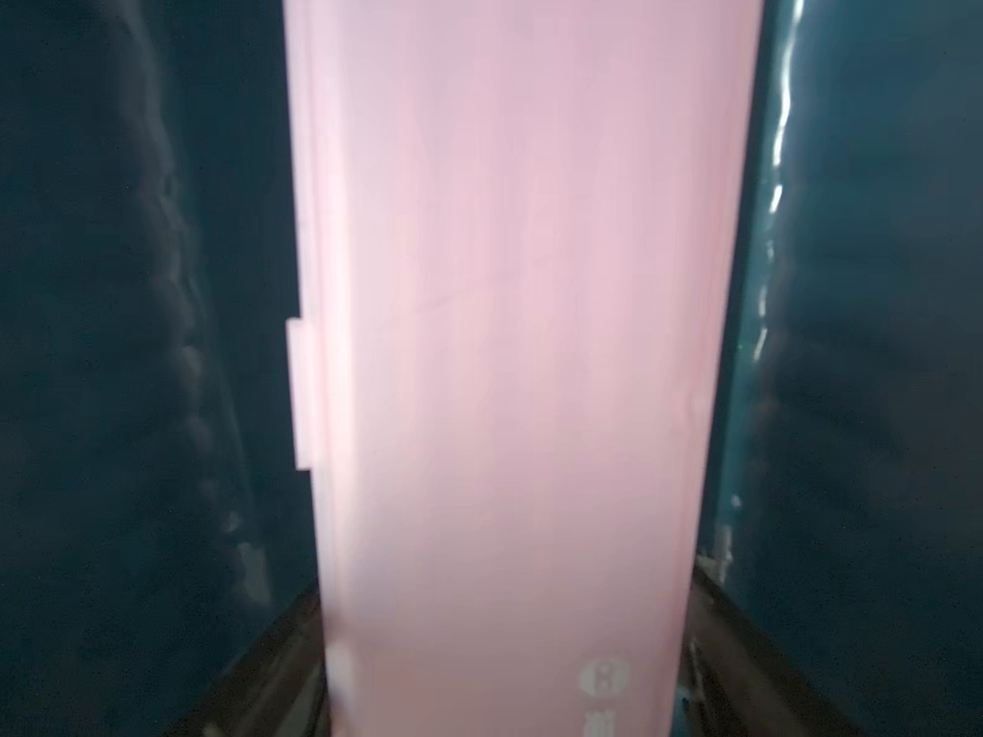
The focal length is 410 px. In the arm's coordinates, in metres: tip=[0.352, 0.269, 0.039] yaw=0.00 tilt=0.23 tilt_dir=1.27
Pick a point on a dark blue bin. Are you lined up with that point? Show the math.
Dark blue bin: at (50, 319)
Spot straight below the gripper: (511, 595)
Gap right in the image ~ -0.078 m
Gap up in the image ~ 0.061 m
Image right, in the arm's axes = (cos(yaw), sin(yaw)) = (cos(0.00), sin(0.00)) = (1.000, 0.000)
Image up, in the arm's axes = (-sin(yaw), cos(yaw)) = (0.000, 1.000)
Move = gap right * image right + gap up * image up = -0.078 * (1.000, 0.000) + 0.061 * (0.000, 1.000) = (-0.078, 0.061) m
New position = tip + move = (0.352, 0.269) + (-0.078, 0.061) = (0.274, 0.330) m
Distance to move = sqrt((-0.078)**2 + 0.061**2) = 0.099 m
Lined up (within 0.02 m)? 0.099 >= 0.02, so no
